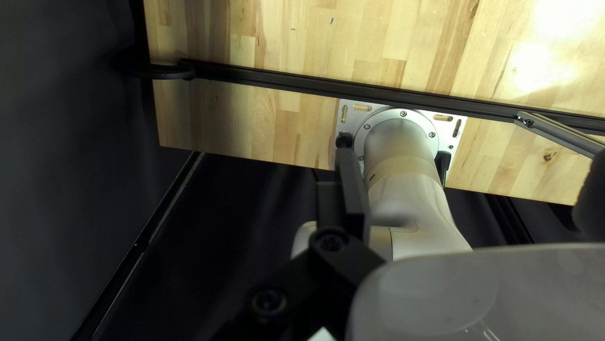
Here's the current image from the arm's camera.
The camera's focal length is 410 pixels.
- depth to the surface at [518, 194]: 65.3 centimetres.
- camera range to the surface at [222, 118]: 63.6 centimetres.
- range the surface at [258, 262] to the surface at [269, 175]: 24.0 centimetres.
